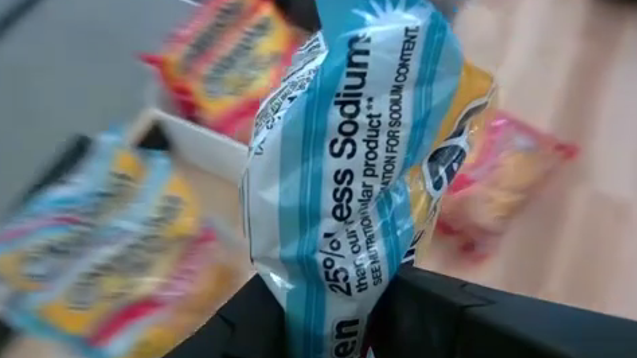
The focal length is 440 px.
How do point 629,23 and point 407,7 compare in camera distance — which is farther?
point 629,23

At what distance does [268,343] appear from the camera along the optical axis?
64 mm

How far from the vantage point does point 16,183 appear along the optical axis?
4.040ft

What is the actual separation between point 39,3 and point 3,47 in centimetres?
23.5

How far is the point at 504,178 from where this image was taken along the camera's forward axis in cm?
37.8

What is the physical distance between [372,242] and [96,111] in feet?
4.975

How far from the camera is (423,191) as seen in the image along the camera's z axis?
7.6 cm

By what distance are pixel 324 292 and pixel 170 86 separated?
0.298 metres

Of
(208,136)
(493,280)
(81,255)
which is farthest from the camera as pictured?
(493,280)

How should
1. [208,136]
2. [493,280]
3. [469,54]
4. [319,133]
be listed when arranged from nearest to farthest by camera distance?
[319,133]
[208,136]
[493,280]
[469,54]

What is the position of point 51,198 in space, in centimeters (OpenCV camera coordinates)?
(-17.8, 1.3, 27.6)

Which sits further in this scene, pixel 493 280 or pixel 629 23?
pixel 629 23

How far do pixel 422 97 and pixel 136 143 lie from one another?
1.252ft

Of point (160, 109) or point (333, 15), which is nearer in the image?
point (333, 15)

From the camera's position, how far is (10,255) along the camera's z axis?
245 millimetres

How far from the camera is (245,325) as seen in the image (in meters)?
0.068

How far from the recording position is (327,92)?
0.065 m

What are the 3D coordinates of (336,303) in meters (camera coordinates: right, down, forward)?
(0.003, 0.021, 0.074)

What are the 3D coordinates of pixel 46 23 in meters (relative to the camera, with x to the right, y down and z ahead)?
(-0.995, -0.568, 1.540)

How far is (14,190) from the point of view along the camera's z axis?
1.221 meters

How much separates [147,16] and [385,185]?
5.765ft

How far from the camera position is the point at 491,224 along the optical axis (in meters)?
0.363
